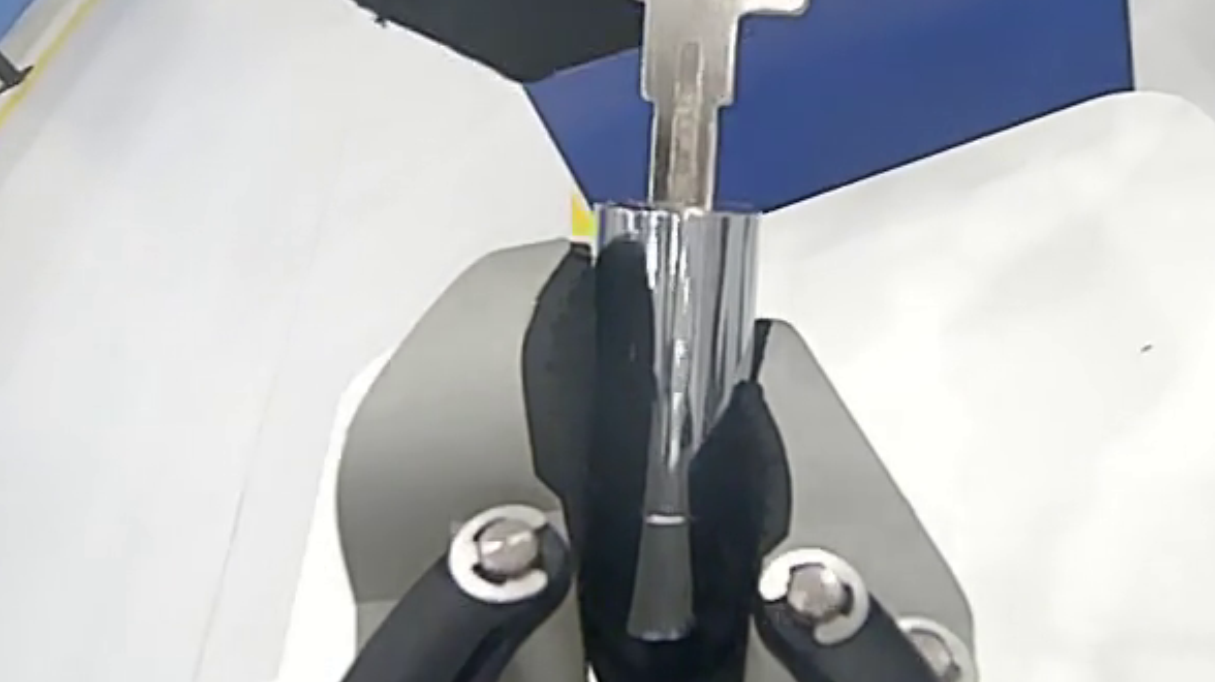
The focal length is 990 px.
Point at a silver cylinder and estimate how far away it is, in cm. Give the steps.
Location: (697, 255)
Endpoints: (677, 209), (677, 637)
Span in the image = 637 - 209 = 428 px
Actual span ~ 4.5 cm
Distance = focal length * actual span / span in the image = 990 * 4.5 / 428 = 10.4 cm
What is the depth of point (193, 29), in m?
3.445
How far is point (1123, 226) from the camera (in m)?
0.549
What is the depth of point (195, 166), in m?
2.639
